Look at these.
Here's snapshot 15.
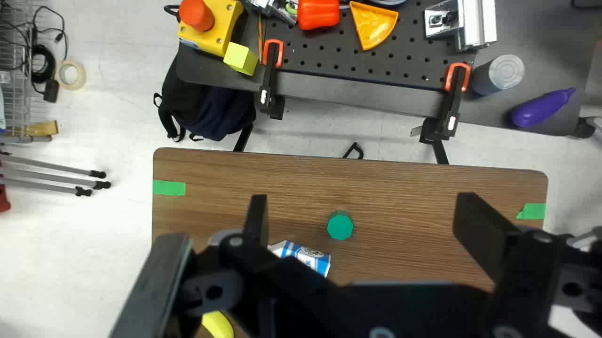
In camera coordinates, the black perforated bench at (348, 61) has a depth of 20.2 inches.
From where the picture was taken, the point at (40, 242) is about 61.2 inches away.
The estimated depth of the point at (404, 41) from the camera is 19.7 inches.
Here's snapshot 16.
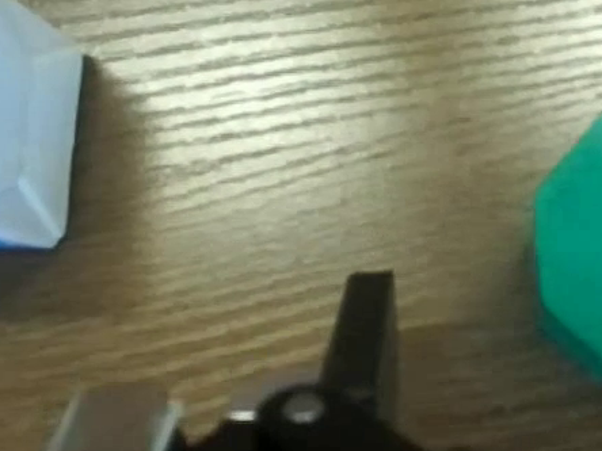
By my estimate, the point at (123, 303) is 7.4 inches from the camera.
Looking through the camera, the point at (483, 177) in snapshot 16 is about 7.0 inches away.
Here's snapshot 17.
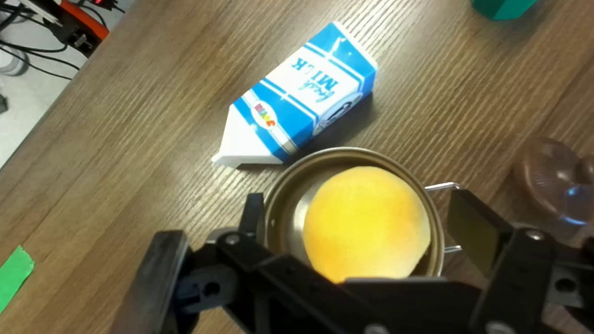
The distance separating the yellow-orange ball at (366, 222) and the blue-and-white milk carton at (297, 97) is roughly 3.1 inches.
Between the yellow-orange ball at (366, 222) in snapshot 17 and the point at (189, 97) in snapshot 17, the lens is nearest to the yellow-orange ball at (366, 222) in snapshot 17.
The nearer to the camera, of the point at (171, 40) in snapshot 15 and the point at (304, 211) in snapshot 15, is the point at (304, 211) in snapshot 15.
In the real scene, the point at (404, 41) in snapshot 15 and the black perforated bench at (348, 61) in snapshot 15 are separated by 3.3 inches, point to point.
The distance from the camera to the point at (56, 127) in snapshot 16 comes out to 7.3 inches.
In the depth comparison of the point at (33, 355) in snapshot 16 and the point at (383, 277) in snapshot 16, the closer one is the point at (383, 277) in snapshot 16.
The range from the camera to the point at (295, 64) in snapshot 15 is 20.6 inches.
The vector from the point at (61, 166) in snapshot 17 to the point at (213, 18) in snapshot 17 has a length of 6.3 inches.
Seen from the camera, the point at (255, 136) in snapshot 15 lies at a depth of 53.4 inches.
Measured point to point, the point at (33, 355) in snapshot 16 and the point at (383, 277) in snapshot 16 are 2.8 inches apart.
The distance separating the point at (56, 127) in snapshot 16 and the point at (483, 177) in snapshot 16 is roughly 3.0 inches.
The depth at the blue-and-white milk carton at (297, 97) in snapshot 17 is 7.3 inches.
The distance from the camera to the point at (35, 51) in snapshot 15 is 57.8 inches.
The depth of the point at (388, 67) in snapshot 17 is 8.8 inches.
